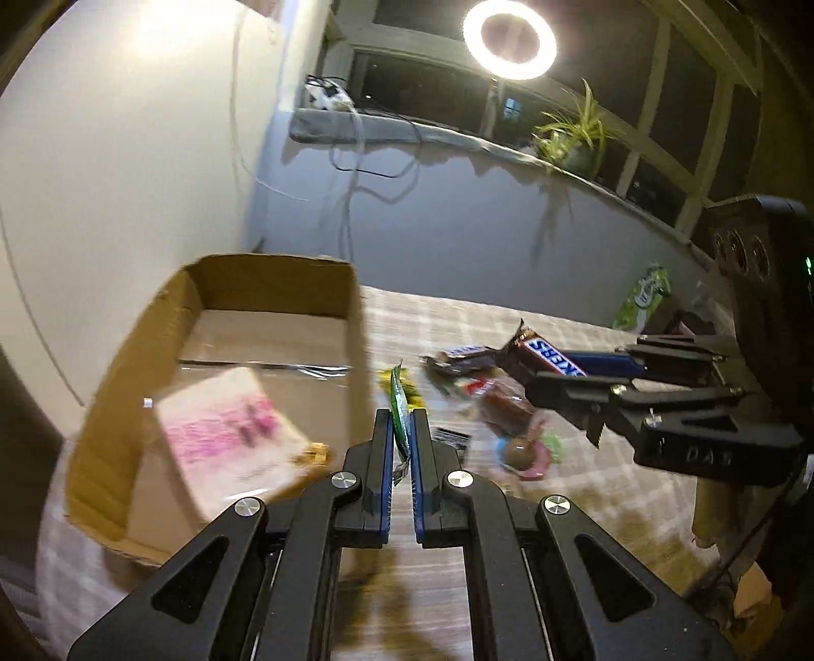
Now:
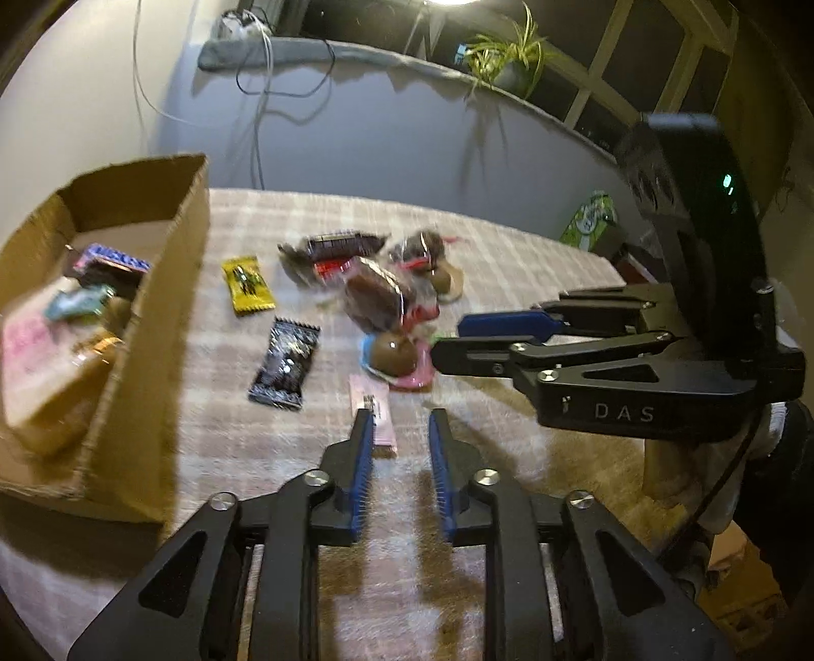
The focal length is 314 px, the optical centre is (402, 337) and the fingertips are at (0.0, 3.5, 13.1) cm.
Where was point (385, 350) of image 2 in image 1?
[515, 451]
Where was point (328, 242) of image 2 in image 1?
[466, 359]
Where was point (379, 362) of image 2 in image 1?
[511, 460]
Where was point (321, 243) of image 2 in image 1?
[461, 360]
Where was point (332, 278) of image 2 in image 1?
[475, 393]
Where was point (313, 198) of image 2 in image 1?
[432, 301]
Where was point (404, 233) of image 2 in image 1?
[507, 338]
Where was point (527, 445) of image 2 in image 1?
[603, 514]
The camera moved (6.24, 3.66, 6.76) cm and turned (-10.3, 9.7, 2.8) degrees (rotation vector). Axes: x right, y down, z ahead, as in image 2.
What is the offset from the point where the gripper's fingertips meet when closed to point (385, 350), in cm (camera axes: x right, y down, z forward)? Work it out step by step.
Same point in image 1: (515, 451)
Lens distortion: too large to triangulate
Depth ≈ 17.4 cm
Right of the camera = (x - centre x) * depth / focal length = (385 - 402) * 17.4 / 314 = -0.9 cm
Down from the camera = (y - centre y) * depth / focal length = (350 - 337) * 17.4 / 314 = 0.7 cm
Offset = (right, down, depth) - fingertips = (-0.9, 0.7, 17.4) - (0.0, 3.5, 13.1) = (-0.9, -2.8, 4.3) cm
Between the fingers? no
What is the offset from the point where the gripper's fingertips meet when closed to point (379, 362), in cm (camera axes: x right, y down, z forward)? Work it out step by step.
Same point in image 1: (511, 460)
Lens distortion: too large to triangulate
Depth ≈ 17.4 cm
Right of the camera = (x - centre x) * depth / focal length = (379 - 402) * 17.4 / 314 = -1.3 cm
Down from the camera = (y - centre y) * depth / focal length = (362 - 337) * 17.4 / 314 = 1.4 cm
Offset = (right, down, depth) - fingertips = (-1.3, 1.4, 17.4) - (0.0, 3.5, 13.1) = (-1.3, -2.1, 4.3) cm
Between the fingers? no
